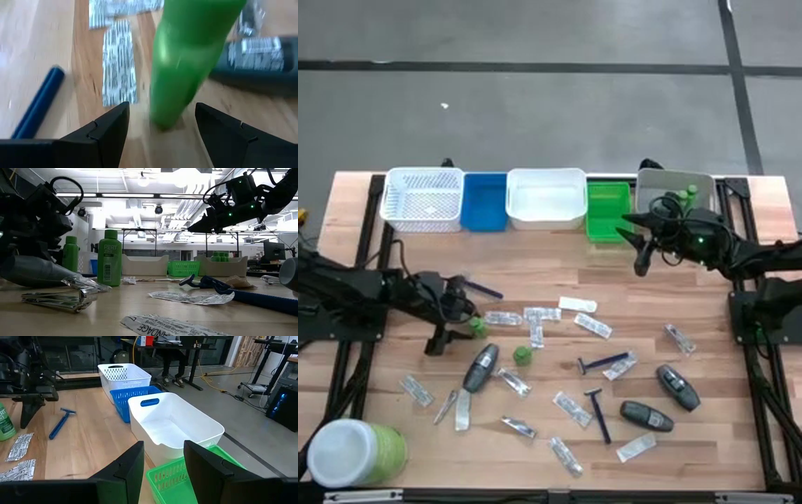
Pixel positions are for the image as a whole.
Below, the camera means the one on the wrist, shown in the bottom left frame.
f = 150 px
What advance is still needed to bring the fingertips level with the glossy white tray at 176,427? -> About 11.3 in
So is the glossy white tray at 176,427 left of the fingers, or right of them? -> Right
